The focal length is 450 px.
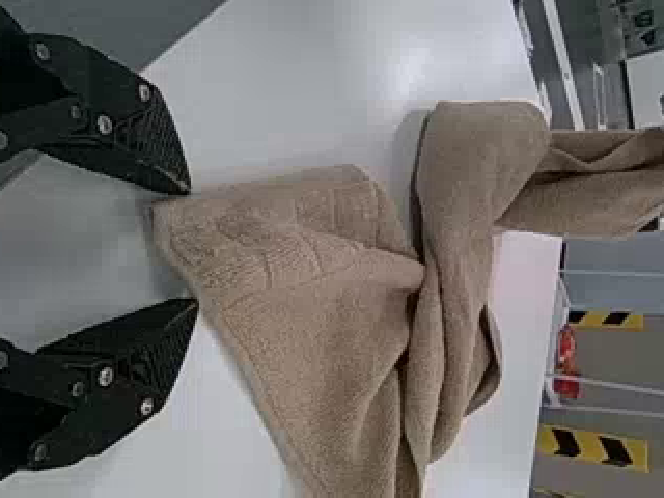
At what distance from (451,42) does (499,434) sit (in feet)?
1.400

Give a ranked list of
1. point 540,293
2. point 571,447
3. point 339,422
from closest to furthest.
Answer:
point 339,422, point 540,293, point 571,447

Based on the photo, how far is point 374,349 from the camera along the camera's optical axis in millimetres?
279

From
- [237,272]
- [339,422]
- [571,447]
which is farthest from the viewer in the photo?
[571,447]

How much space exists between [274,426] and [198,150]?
0.143 meters

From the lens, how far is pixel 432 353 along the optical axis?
0.291 meters

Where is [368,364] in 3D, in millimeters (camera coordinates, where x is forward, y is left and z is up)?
(270, -22, -69)

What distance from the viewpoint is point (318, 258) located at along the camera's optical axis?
237 mm

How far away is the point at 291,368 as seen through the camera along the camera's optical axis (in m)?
0.238

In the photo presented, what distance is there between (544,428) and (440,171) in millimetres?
2037

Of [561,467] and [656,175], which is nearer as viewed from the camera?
[656,175]

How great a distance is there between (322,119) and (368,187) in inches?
2.17

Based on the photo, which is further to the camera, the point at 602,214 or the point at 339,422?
the point at 602,214

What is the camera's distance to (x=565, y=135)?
38.8 centimetres

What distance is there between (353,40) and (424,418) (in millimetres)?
262

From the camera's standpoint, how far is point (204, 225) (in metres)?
0.204

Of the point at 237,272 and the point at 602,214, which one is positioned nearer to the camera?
the point at 237,272

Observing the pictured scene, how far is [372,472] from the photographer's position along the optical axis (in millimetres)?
251

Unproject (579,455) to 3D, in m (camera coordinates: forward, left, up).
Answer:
(1.862, -1.054, -0.878)

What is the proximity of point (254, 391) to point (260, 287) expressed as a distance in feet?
0.174

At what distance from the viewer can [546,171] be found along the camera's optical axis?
0.388 m

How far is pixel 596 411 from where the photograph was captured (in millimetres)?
1851

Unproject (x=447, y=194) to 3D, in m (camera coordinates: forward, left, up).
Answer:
(0.332, -0.086, 0.041)
